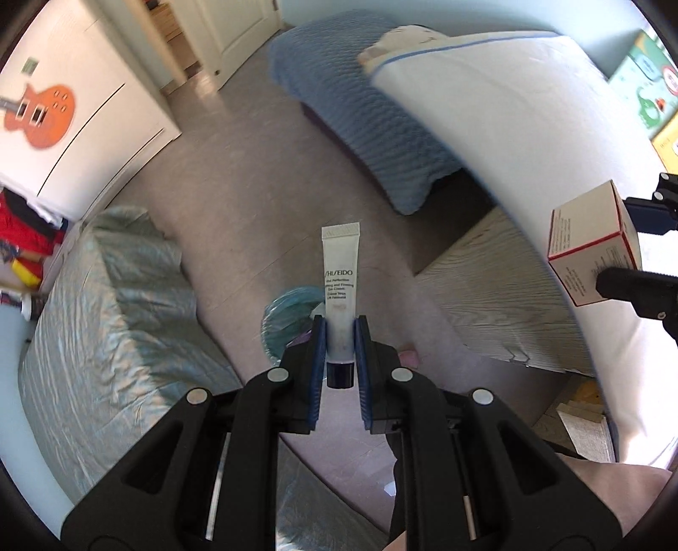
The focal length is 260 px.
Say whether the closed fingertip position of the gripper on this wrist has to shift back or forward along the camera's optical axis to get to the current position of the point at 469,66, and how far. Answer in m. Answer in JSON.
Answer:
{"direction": "forward", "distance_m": 0.075}

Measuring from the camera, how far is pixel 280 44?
65.5cm

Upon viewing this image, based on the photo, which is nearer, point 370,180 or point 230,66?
point 370,180

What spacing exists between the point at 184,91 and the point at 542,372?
2496 mm

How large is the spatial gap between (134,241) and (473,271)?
38.37 inches

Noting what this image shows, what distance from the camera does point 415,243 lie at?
3.042 ft

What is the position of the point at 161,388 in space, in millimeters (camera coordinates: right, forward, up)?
(-429, 466, -293)

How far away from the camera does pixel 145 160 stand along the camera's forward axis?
1062 millimetres

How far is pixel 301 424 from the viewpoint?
6.7 cm

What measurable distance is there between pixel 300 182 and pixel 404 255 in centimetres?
49.6

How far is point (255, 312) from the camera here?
35.30 inches

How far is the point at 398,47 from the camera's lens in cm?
45.3

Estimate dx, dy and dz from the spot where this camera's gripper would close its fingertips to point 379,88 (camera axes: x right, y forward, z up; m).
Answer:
(0.037, 0.073, 0.202)

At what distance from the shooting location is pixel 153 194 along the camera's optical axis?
40.48 inches

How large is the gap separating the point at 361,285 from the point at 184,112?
4.652 feet

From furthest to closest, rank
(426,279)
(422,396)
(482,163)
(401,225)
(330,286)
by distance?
1. (401,225)
2. (426,279)
3. (482,163)
4. (330,286)
5. (422,396)

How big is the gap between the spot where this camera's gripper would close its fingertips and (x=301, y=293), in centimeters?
55.5

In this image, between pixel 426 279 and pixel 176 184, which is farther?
pixel 176 184

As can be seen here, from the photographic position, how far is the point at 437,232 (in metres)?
0.932

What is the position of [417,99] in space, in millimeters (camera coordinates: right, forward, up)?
(68, 192, 148)

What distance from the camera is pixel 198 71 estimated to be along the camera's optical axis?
4.056 ft

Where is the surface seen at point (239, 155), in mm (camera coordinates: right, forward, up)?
(-458, 1043, 497)

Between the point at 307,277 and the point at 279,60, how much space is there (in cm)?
81.4

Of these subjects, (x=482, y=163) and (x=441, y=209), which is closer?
(x=482, y=163)

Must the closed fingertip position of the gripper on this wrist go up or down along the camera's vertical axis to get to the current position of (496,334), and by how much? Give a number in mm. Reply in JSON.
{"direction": "down", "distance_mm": 127}

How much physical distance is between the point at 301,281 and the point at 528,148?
815mm

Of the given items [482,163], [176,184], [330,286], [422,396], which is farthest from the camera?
[176,184]
